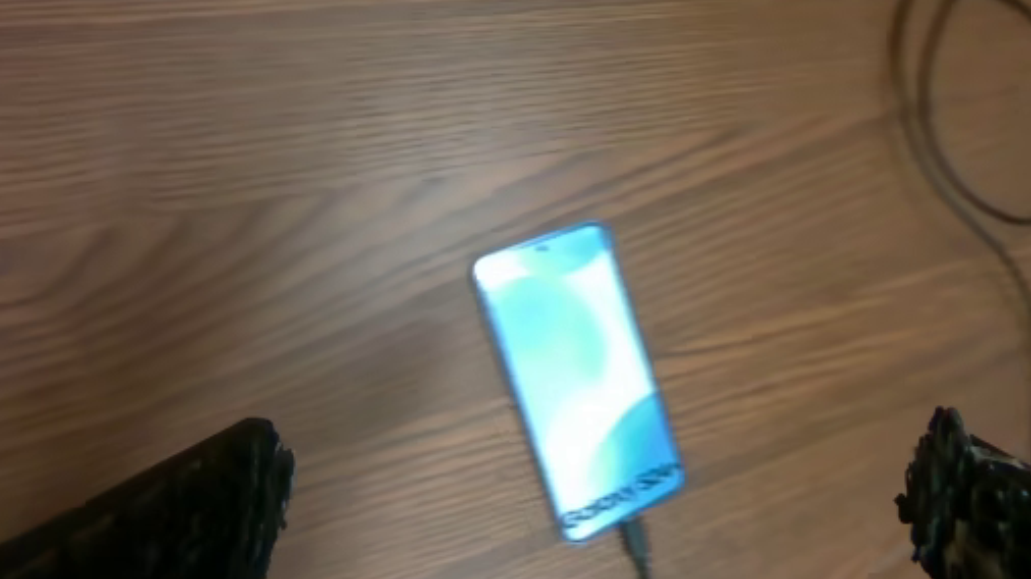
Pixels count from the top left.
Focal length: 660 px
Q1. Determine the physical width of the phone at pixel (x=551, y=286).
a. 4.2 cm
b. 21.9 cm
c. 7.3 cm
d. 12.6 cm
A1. c

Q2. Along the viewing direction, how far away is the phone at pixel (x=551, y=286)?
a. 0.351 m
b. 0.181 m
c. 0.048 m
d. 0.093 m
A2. a

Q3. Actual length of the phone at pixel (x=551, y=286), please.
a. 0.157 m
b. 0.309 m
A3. a

